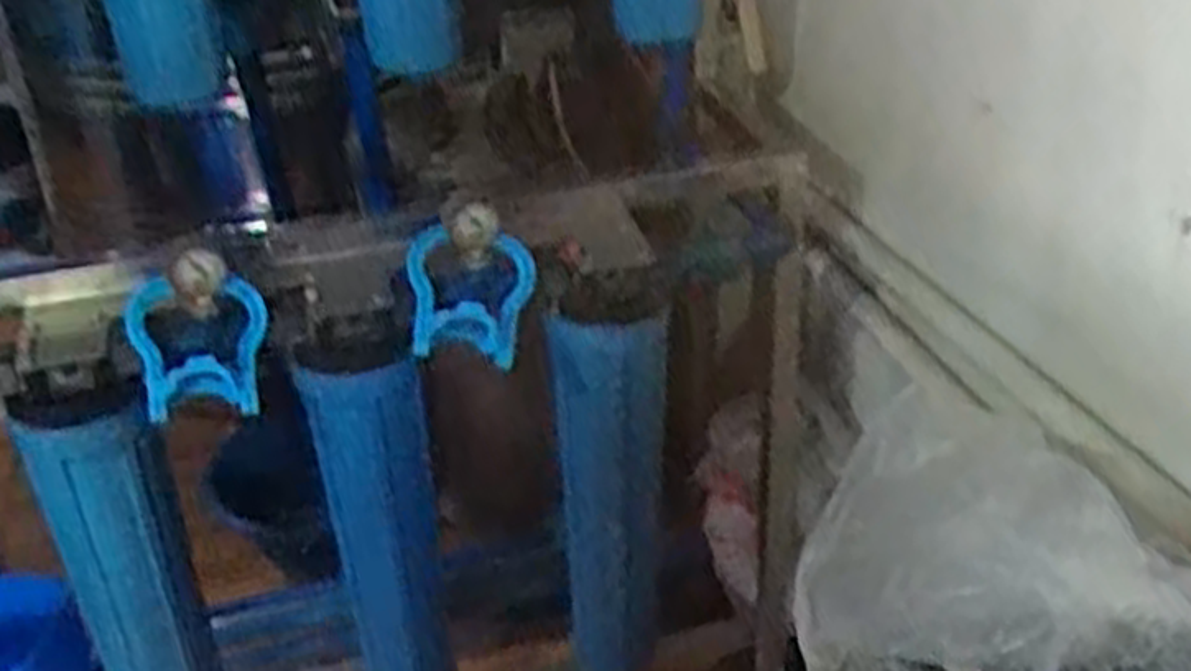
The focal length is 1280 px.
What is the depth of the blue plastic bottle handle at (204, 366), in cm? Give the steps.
Edges: (160, 276), (160, 425)
Actual size: about 12.9 cm
Size in the image = 425 - 276 = 149 px
Distance from the camera = focal length * actual size / size in the image = 1280 * 12.9 / 149 = 110.8 cm
